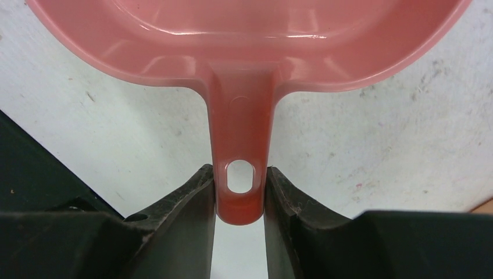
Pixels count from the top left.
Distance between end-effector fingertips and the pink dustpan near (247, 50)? 0.070 metres.
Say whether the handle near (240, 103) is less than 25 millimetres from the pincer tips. No.
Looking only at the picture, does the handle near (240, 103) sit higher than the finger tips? Yes.
